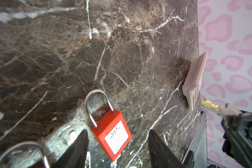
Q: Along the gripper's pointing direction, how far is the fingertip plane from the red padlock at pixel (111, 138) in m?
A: 0.018 m.
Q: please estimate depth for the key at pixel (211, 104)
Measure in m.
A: 0.104 m.
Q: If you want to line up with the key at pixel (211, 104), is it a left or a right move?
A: Right.
